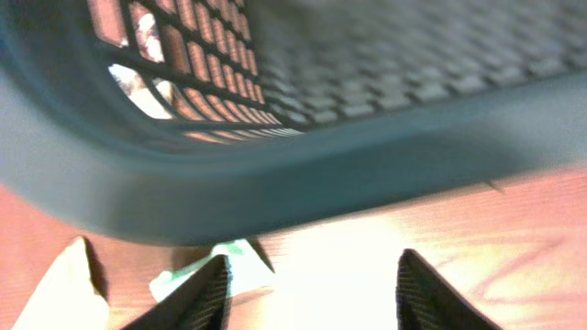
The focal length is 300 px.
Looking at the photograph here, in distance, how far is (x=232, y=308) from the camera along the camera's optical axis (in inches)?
13.59

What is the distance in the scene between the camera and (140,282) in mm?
355

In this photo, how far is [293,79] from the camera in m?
0.306

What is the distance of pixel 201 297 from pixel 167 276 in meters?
0.271

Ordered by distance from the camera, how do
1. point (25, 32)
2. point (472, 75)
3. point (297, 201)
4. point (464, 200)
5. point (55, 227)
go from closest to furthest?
1. point (297, 201)
2. point (25, 32)
3. point (472, 75)
4. point (464, 200)
5. point (55, 227)

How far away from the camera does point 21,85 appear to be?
72 millimetres

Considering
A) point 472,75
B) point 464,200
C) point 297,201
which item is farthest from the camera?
point 464,200

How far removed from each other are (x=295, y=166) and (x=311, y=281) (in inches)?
11.89

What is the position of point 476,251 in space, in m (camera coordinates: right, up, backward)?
(0.194, -0.093, -0.317)

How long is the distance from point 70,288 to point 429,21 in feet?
1.554

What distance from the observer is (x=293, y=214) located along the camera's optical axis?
0.210 feet

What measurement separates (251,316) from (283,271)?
6.6cm

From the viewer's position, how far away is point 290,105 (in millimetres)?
307

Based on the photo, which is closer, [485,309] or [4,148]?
[4,148]

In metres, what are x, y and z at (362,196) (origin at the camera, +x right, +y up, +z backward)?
(0.014, -0.007, -0.062)

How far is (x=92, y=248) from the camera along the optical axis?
1.183ft

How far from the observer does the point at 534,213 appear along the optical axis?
0.311 metres

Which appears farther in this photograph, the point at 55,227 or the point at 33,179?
the point at 55,227

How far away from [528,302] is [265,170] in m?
0.384

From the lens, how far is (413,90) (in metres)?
0.296

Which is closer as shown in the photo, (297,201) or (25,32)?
(297,201)

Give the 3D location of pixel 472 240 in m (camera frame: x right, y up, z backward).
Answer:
(0.190, -0.081, -0.317)

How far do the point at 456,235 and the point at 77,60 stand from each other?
1.142 feet
